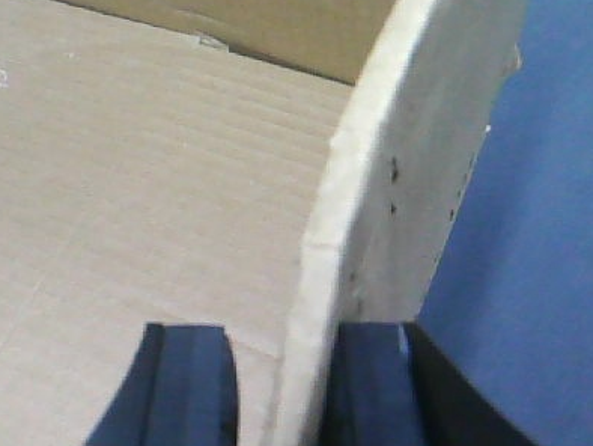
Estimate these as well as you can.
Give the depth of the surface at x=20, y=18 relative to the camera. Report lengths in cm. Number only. 38.6
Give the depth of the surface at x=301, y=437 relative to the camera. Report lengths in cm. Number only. 9.1
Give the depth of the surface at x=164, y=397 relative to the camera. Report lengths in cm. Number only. 9.0
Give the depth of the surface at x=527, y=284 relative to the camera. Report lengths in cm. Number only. 46.7
